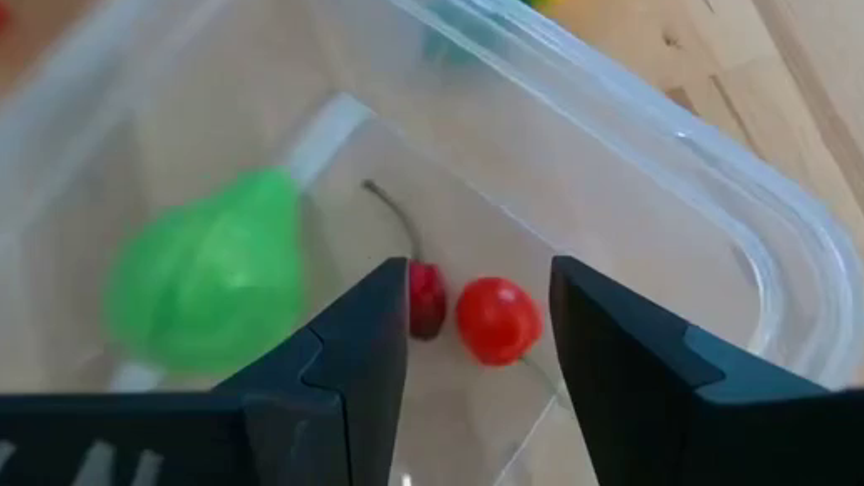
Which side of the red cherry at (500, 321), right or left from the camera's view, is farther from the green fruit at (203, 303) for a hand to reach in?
right
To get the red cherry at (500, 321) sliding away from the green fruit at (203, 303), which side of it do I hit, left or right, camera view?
left
